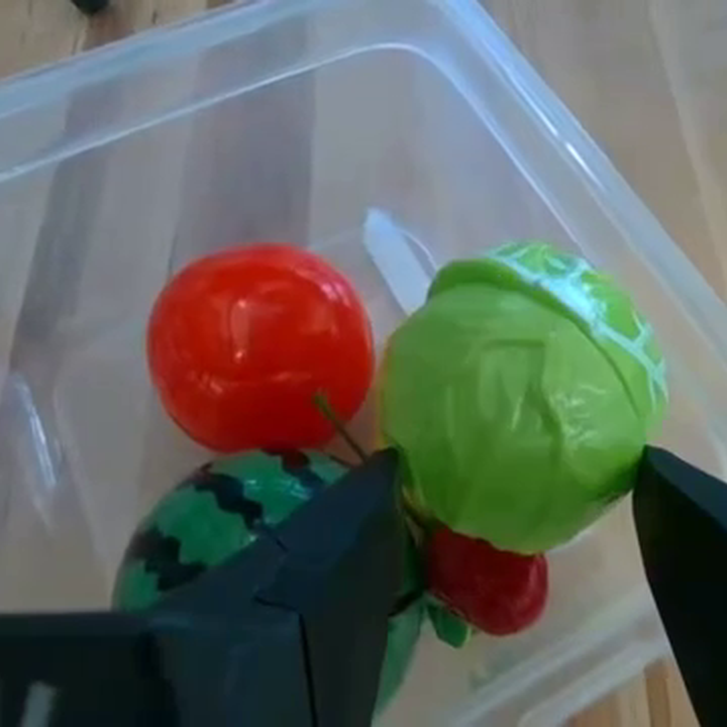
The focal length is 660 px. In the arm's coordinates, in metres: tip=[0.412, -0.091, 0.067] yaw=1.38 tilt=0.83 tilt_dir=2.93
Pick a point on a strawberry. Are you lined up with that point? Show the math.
Strawberry: pixel (485, 578)
Going straight down, the gripper lands at: (526, 478)
Error right in the picture ≈ -0.006 m
Error up in the picture ≈ -0.012 m
Picture right, in the arm's axes = (cos(yaw), sin(yaw)) = (cos(1.38), sin(1.38)) = (0.190, 0.982)
Picture up, in the arm's axes = (-sin(yaw), cos(yaw)) = (-0.982, 0.190)
Move = error right × picture right + error up × picture up = -0.006 × (0.190, 0.982) + (-0.012) × (-0.982, 0.190) = (0.011, -0.008) m
Goal = tip + move = (0.412, -0.091) + (0.011, -0.008) = (0.423, -0.099) m
Distance to move = √(0.011² + (-0.008)²) = 0.014 m
Lined up (within 0.02 m)? 0.014 < 0.02, so yes
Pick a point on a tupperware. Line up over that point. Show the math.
Tupperware: pixel (346, 128)
Going straight down, the gripper lands at: (526, 478)
Error right in the picture ≈ -0.051 m
Error up in the picture ≈ 0.149 m
Picture right, in the arm's axes = (cos(yaw), sin(yaw)) = (cos(1.38), sin(1.38)) = (0.190, 0.982)
Picture up, in the arm's axes = (-sin(yaw), cos(yaw)) = (-0.982, 0.190)
Move = error right × picture right + error up × picture up = -0.051 × (0.190, 0.982) + 0.149 × (-0.982, 0.190) = (-0.156, -0.022) m
Goal = tip + move = (0.412, -0.091) + (-0.156, -0.022) = (0.256, -0.113) m
Distance to move = √((-0.156)² + (-0.022)²) = 0.158 m
Lined up already (within 0.02 m)? 0.158 ≥ 0.02, so no
